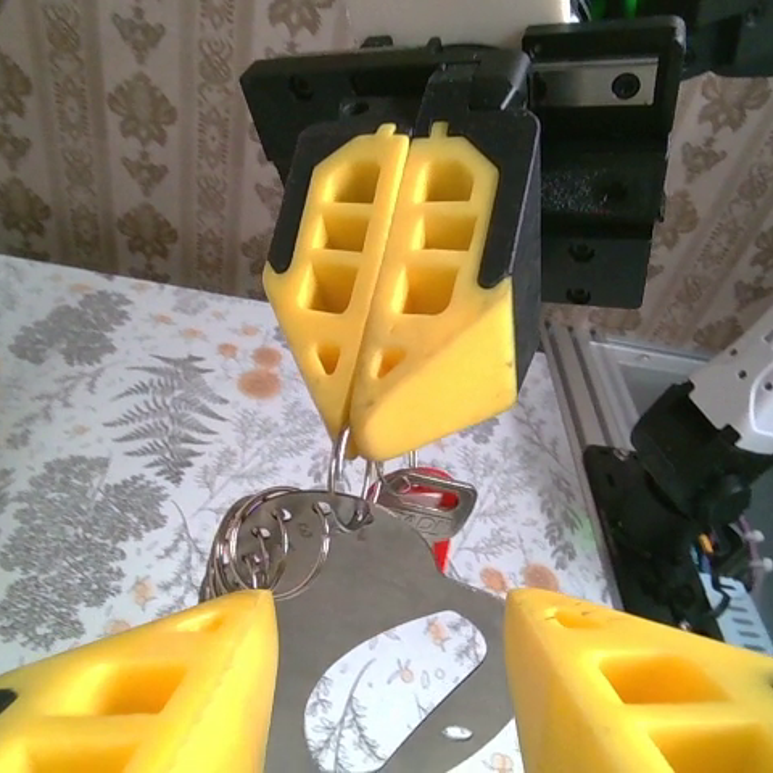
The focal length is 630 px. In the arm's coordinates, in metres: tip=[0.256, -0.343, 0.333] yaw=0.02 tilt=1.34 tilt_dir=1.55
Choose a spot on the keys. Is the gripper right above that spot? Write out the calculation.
Keys: pixel (427, 503)
Going straight down, the gripper lands: below the image
Offset right in the image: about 0.012 m
Offset up in the image: about 0.039 m
Image right, in the arm's axes = (cos(yaw), sin(yaw)) = (cos(0.02), sin(0.02)) = (1.000, 0.020)
Image up, in the arm's axes = (-sin(yaw), cos(yaw)) = (-0.020, 1.000)
Move = offset right * image right + offset up * image up = 0.012 * (1.000, 0.020) + 0.039 * (-0.020, 1.000) = (0.011, 0.039) m
Goal = tip + move = (0.256, -0.343) + (0.011, 0.039) = (0.267, -0.304) m
Length of the move = sqrt(0.011^2 + 0.039^2) = 0.041 m
Lined up (within 0.02 m)? 0.041 >= 0.02, so no
